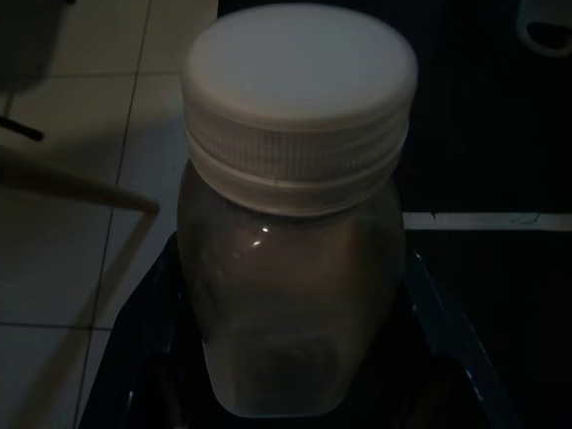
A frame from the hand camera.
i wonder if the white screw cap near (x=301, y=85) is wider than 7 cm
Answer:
no
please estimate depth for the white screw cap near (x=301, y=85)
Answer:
55 mm
